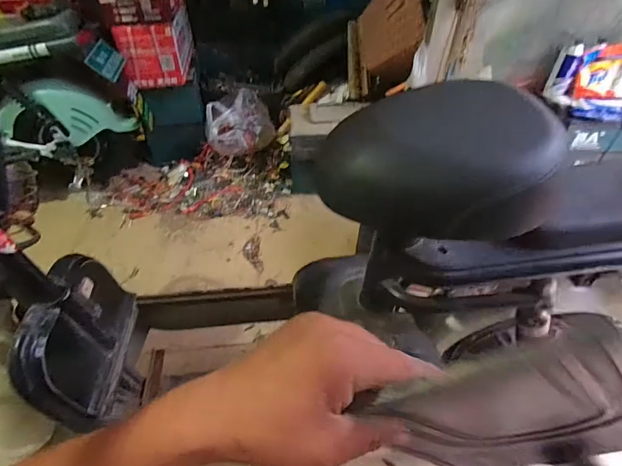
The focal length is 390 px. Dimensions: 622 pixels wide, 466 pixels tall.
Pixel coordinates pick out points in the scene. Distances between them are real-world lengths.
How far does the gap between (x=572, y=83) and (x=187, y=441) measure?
1339 millimetres

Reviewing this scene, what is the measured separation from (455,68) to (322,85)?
564mm

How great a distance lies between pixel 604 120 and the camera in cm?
107.9

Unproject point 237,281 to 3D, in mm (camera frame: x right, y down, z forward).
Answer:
(-227, 145, 1177)

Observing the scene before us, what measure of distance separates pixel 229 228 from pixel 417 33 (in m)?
0.863

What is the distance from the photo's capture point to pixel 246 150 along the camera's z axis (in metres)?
1.485

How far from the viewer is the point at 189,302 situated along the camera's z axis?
763 millimetres

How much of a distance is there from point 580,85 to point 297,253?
96.1 centimetres

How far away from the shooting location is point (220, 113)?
1367 millimetres

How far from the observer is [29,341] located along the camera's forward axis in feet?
1.730

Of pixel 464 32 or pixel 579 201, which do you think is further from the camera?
pixel 464 32

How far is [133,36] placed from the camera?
120.2cm

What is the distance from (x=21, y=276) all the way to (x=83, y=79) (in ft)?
2.962

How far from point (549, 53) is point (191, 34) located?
4.201 feet

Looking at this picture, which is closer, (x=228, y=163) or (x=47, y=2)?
(x=47, y=2)

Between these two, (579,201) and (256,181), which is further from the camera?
(256,181)

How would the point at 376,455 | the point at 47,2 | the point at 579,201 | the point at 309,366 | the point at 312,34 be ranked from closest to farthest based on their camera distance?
1. the point at 309,366
2. the point at 579,201
3. the point at 376,455
4. the point at 47,2
5. the point at 312,34

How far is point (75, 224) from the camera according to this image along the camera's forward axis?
50.96 inches

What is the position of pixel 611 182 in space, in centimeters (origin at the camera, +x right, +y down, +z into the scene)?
(36.6, -6.2, 48.3)

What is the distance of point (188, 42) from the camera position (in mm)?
1458

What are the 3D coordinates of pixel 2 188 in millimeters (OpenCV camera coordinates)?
(-425, -62, 511)

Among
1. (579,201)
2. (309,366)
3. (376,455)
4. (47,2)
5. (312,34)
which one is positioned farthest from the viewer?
(312,34)

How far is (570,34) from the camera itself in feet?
3.655
